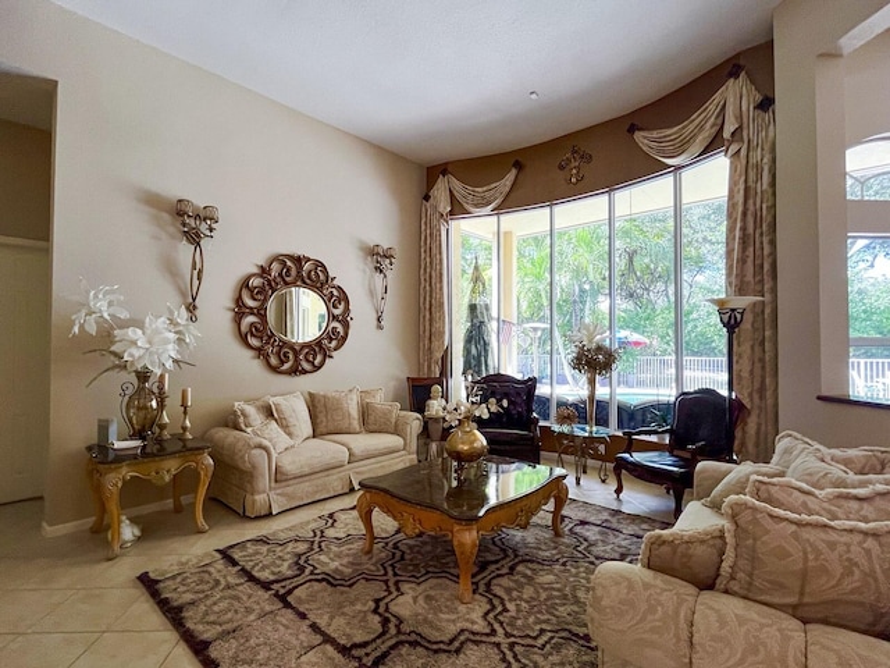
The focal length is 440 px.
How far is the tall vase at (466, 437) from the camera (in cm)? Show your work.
Edges: (466, 418), (466, 463)
Real span: about 30.2 cm
Apparent span = 463 - 418 = 45 px
Distance = focal length * real span / apparent span = 440 * 30.2 / 45 = 295.3 cm
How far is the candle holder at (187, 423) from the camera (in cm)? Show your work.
Edges: (185, 406), (186, 440)
Real span: about 27.7 cm
Apparent span = sqrt((186 - 185)^2 + (440 - 406)^2) = 34 px
Distance = focal length * real span / apparent span = 440 * 27.7 / 34 = 358.5 cm
